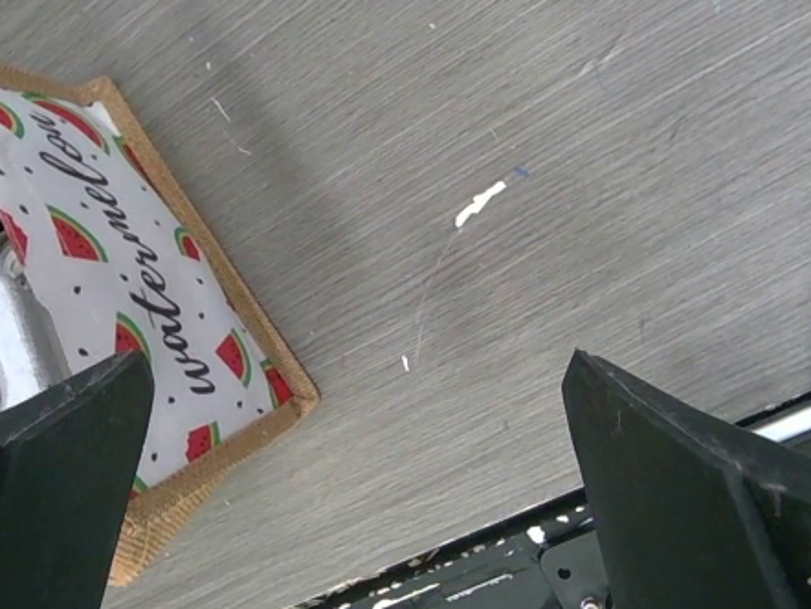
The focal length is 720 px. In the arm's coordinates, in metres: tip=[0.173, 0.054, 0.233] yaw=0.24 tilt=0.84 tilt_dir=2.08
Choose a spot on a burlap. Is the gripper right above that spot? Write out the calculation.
Burlap: pixel (158, 514)
Where the gripper would land: (488, 287)
Offset right in the image ~ -0.108 m
Offset up in the image ~ -0.079 m
Image right, in the arm's axes = (cos(yaw), sin(yaw)) = (cos(0.24), sin(0.24)) = (0.971, 0.238)
Image up, in the arm's axes = (-sin(yaw), cos(yaw)) = (-0.238, 0.971)
Move = offset right * image right + offset up * image up = -0.108 * (0.971, 0.238) + (-0.079) * (-0.238, 0.971) = (-0.086, -0.102) m
New position = tip + move = (0.173, 0.054) + (-0.086, -0.102) = (0.087, -0.048) m
Length of the move = sqrt((-0.086)**2 + (-0.102)**2) = 0.133 m
Lined up (within 0.02 m)? 0.133 >= 0.02, so no
